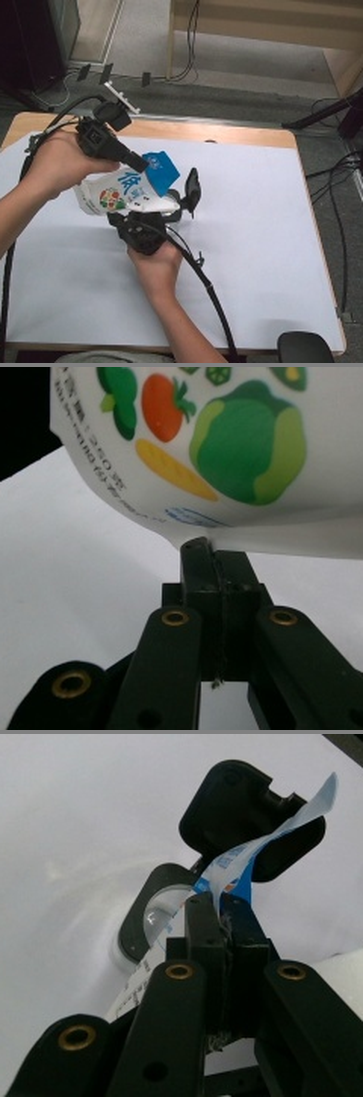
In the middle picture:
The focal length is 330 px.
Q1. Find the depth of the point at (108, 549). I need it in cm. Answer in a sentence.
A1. From the look of it, the point at (108, 549) is 23 cm from the camera.

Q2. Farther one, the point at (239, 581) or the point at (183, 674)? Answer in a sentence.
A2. Of the point at (239, 581) and the point at (183, 674), the more distant from the viewpoint is the point at (239, 581).

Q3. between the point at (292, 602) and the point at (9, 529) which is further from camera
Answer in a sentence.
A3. Between the point at (292, 602) and the point at (9, 529), the more distant from the lens is the point at (9, 529).

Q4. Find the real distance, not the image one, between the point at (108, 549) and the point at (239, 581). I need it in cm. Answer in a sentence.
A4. The distance of the point at (108, 549) from the point at (239, 581) is about 16 cm.

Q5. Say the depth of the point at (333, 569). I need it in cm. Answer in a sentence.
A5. Measured from the camera, the point at (333, 569) is 17 cm away.

